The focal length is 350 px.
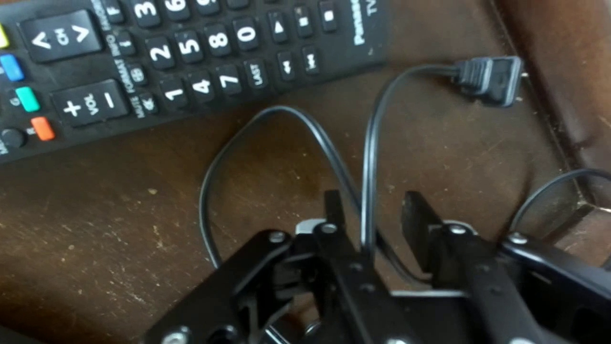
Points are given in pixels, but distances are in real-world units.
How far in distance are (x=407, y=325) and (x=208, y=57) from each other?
110mm

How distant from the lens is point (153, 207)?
6.66 inches

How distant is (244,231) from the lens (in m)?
0.184

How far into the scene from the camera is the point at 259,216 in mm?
183

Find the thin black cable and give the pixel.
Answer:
[371, 143]

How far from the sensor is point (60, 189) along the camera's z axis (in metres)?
0.157

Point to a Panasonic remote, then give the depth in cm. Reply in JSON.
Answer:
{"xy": [191, 71], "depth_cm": 13.0}

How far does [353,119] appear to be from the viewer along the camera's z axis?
17.8 centimetres

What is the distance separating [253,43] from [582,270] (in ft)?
0.425

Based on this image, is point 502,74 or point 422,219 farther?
point 502,74

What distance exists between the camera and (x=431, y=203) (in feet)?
0.677

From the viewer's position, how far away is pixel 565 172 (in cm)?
20.4

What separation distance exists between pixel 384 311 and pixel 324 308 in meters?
0.036

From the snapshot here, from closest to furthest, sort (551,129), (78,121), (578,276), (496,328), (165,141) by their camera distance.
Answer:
1. (496,328)
2. (578,276)
3. (78,121)
4. (165,141)
5. (551,129)

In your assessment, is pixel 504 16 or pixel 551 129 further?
pixel 551 129

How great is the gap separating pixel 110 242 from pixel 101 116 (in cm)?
7.2

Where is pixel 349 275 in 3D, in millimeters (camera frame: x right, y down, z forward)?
(11, 27, 93)

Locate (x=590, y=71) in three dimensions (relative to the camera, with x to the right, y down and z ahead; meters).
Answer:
(0.140, -0.051, 0.174)

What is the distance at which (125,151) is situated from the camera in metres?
0.158
